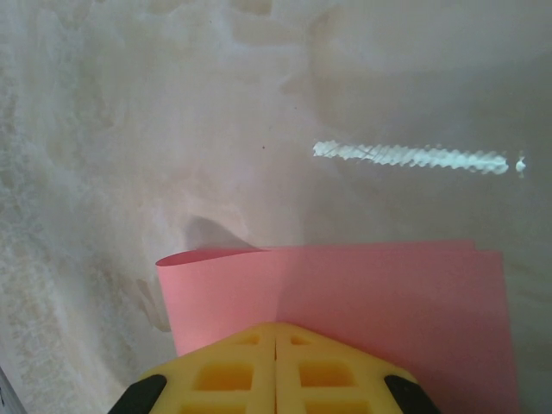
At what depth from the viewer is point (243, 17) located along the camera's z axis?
0.082 m

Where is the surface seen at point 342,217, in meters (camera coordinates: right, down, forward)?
(0.015, 0.002, 0.076)

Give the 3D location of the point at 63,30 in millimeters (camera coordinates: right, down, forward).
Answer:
(-93, -79, 147)

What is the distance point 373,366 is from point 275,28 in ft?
0.248

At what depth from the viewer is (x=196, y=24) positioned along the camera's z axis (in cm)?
9.3

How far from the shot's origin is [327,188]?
77 millimetres

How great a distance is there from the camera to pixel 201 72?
0.096 meters

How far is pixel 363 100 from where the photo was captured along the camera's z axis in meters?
0.067

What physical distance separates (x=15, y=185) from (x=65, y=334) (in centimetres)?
11.5

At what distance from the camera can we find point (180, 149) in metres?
0.109

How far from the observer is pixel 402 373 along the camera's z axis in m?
0.064

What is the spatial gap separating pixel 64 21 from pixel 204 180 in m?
0.109

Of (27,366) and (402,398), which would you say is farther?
(27,366)

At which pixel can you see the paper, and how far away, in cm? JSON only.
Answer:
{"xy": [388, 293], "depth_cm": 7.0}

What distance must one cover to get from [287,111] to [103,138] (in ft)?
0.324

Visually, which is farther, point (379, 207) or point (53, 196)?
point (53, 196)

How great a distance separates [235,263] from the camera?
0.096 m
